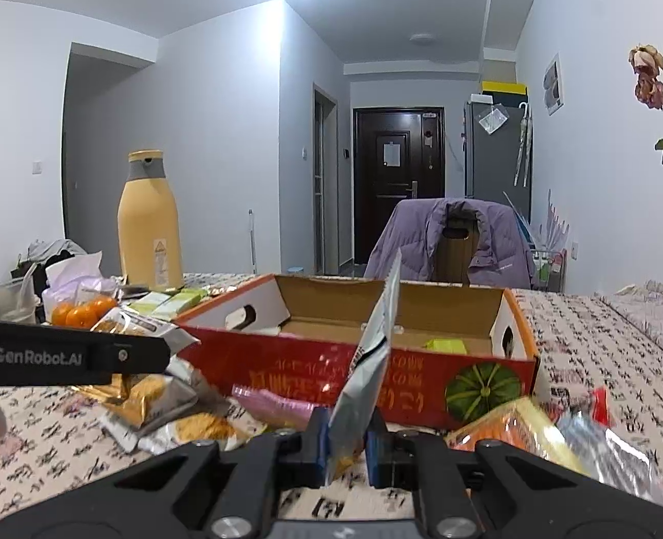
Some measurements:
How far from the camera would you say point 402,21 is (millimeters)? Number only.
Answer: 3209
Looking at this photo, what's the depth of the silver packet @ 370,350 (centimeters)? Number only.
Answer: 11.2
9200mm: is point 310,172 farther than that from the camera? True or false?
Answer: False
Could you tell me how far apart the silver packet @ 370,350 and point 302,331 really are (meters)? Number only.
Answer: 0.418
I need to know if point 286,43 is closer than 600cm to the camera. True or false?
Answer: True
